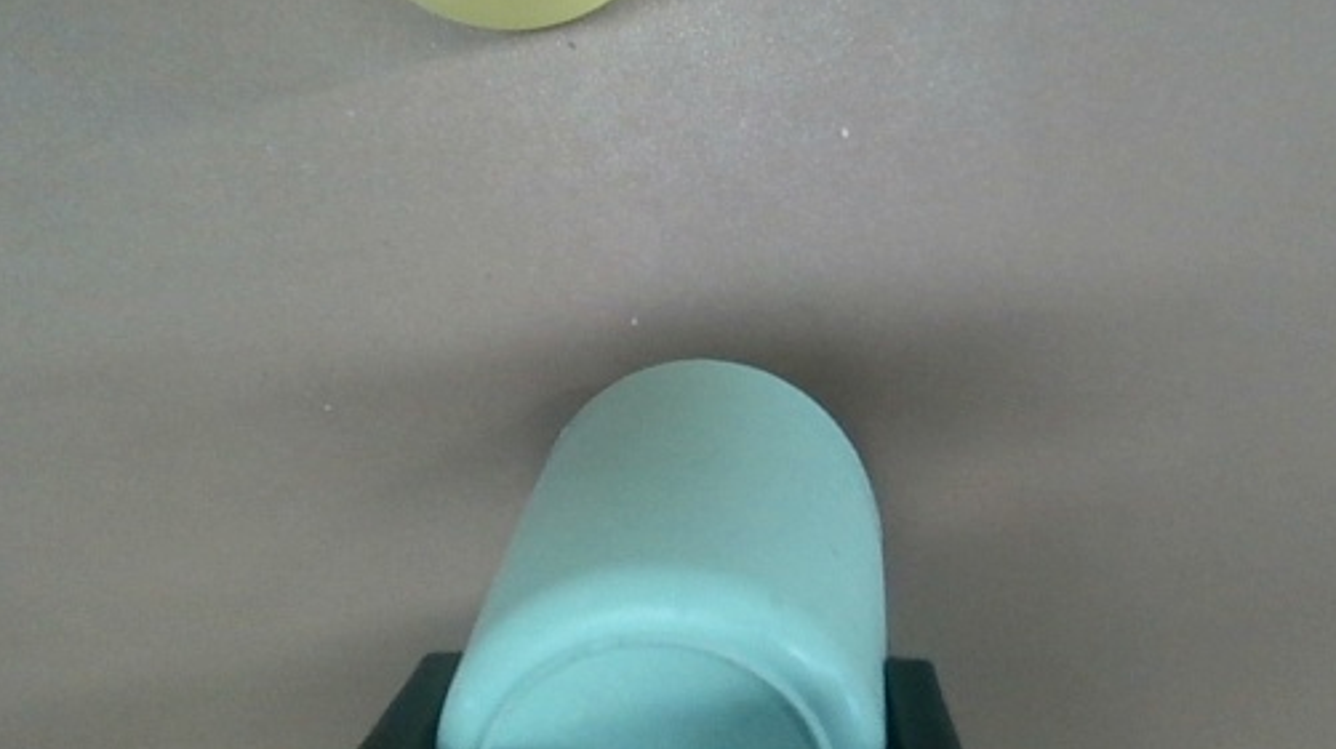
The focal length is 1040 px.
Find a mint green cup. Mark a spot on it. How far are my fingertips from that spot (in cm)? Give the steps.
Where the fingertips would meet: pixel (685, 710), depth ≈ 16.4 cm
Mint green cup: pixel (660, 731), depth ≈ 12.2 cm
Ahead = object depth - fingertip depth = 12.2 - 16.4 = -4.2 cm
Right of the fingertips ≈ 0.0 cm
Down from the fingertips ≈ -1.2 cm
Total distance = √(ahead² + right² + down²) = √((-4.2)² + 0.0² + (-1.2)²) = 4.4 cm
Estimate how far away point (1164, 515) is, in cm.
21.6
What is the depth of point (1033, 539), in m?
0.217
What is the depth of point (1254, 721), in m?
0.220
